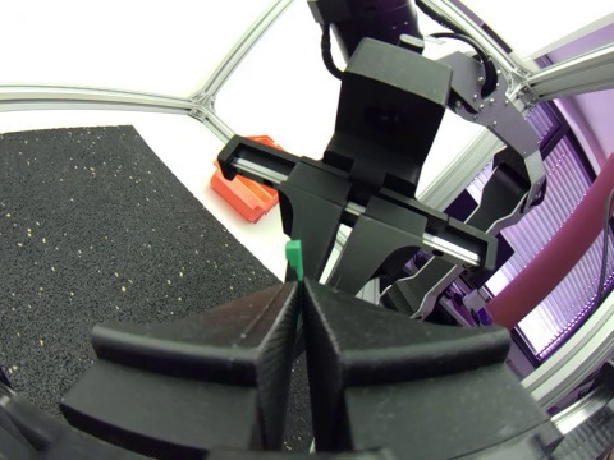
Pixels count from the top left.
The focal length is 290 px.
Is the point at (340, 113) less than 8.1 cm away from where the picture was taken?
No.
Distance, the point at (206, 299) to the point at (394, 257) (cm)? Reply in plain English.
Looks like 29.6 cm.
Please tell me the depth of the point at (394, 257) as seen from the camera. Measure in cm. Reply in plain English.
The camera is 13.1 cm from the point at (394, 257).
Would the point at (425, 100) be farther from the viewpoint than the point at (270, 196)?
No.
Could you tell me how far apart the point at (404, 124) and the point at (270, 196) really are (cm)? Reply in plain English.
Somewhere around 67.2 cm.
